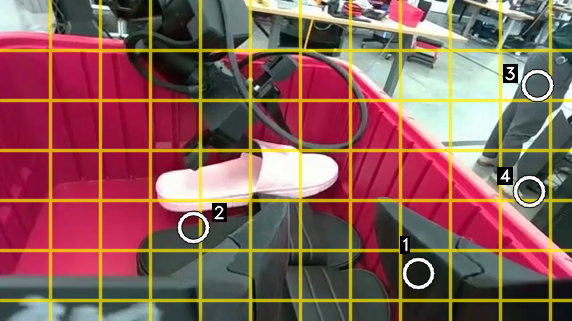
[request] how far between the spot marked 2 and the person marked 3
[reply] 218.5 cm.
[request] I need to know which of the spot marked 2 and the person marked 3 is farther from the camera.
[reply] The person marked 3.
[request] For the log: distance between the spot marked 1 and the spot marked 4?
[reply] 261.5 cm.
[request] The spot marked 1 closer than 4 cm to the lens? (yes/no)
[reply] No.
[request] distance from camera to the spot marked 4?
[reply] 211.2 cm.
